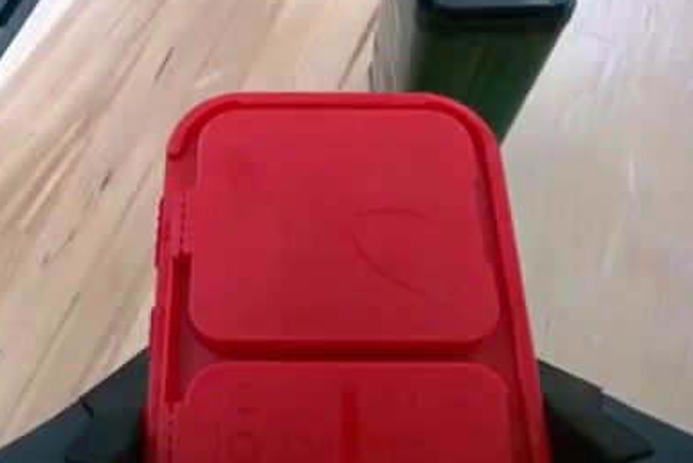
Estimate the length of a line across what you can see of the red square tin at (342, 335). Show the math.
True span ≈ 4.8 cm
Edge pixels: (150, 335), (530, 335)
Span in pixels = 530 - 150 = 380 px
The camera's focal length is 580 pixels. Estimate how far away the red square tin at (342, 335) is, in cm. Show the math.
Distance from the camera = focal length · true span / span in pixels = 580 · 4.8 / 380 = 7.3 cm
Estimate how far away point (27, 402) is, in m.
0.18
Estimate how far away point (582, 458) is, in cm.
6.4
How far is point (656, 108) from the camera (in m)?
0.20
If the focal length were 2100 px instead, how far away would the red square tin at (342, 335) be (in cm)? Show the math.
Distance from the camera = focal length · true span / span in pixels = 2100 · 4.8 / 380 = 26.5 cm
